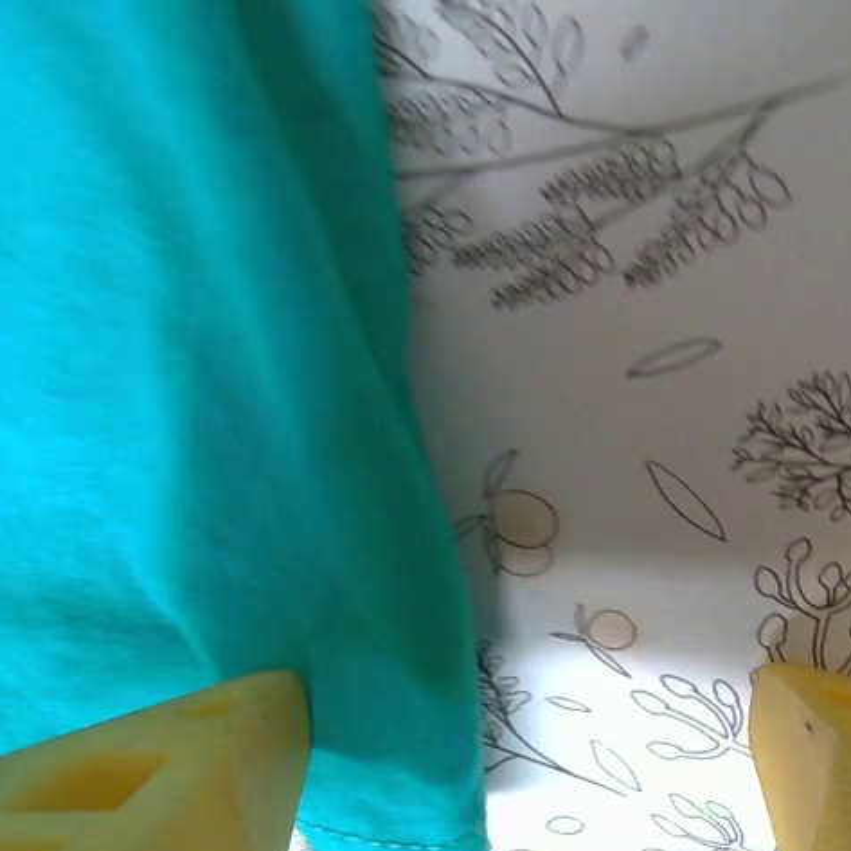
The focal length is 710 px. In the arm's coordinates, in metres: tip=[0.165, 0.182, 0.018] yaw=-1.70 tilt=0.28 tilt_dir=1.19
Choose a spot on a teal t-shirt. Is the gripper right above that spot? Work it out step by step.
Teal t-shirt: at (189, 502)
Where the gripper would land: (547, 653)
Offset right in the image ≈ -0.047 m
Offset up in the image ≈ 0.024 m
Image right, in the arm's axes = (cos(yaw), sin(yaw)) = (cos(-1.70), sin(-1.70)) = (-0.129, -0.992)
Image up, in the arm's axes = (-sin(yaw), cos(yaw)) = (0.992, -0.129)
Move = offset right · image right + offset up · image up = -0.047 · (-0.129, -0.992) + 0.024 · (0.992, -0.129) = (0.030, 0.044) m
New position = tip + move = (0.165, 0.182) + (0.030, 0.044) = (0.195, 0.226) m
Distance to move = √(0.030² + 0.044²) = 0.053 m
Lined up (within 0.02 m)? 0.053 ≥ 0.02, so no
